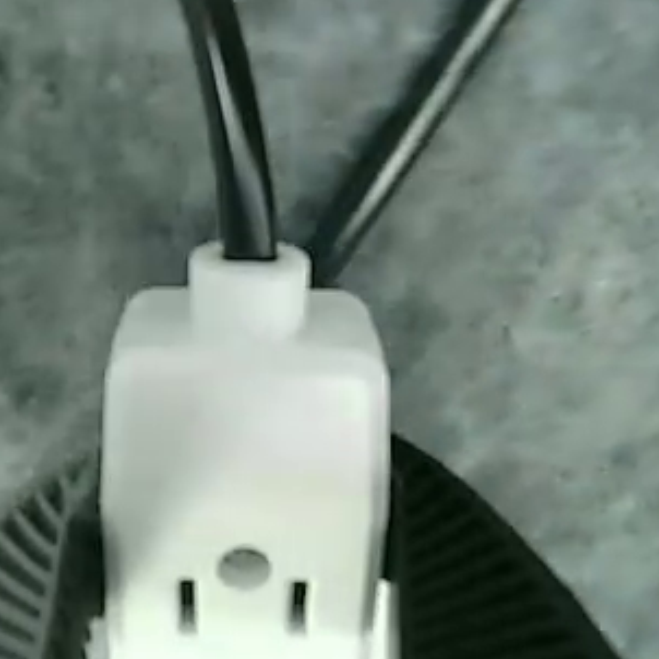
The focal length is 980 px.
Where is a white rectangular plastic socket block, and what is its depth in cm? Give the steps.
Position in the image: (247, 391)
Opposite edges: (101, 487), (387, 487)
Apparent span = 387 - 101 = 286 px
True span ~ 3.1 cm
Depth = focal length * true span / apparent span = 980 * 3.1 / 286 = 10.6 cm
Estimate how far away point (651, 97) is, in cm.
11.5
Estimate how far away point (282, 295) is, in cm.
10.3
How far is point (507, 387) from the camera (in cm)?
13.1
